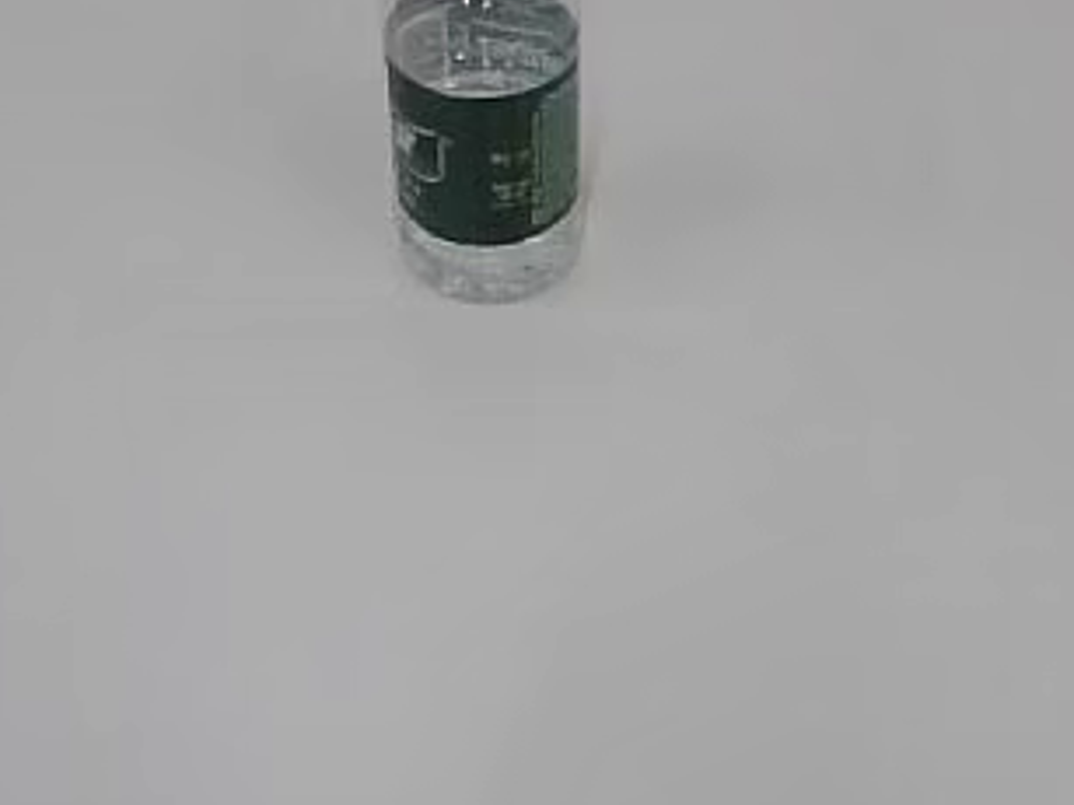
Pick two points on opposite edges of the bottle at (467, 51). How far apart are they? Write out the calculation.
True size ~ 5.4 cm
Endpoints: (387, 54), (576, 49)
Size in pixels = sqrt((576 - 387)**2 + (54 - 49)**2) = 189 px
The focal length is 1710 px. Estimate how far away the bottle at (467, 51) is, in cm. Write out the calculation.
Distance = focal length * true size / size in pixels = 1710 * 5.4 / 189 = 48.9 cm
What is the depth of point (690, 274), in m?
0.556
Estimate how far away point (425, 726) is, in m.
0.441
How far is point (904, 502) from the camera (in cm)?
49.7
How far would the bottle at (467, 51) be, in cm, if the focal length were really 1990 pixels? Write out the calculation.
Distance = focal length * true size / size in pixels = 1990 * 5.4 / 189 = 56.9 cm
